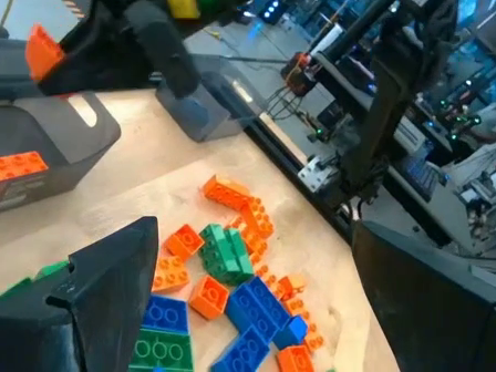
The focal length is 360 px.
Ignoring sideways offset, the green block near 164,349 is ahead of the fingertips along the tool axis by one hundred forty-three millimetres.
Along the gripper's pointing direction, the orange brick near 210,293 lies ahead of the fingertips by two hundred twenty-five millimetres.
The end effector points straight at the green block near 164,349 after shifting sixty-one millimetres to the left and one hundred ninety-one millimetres down.
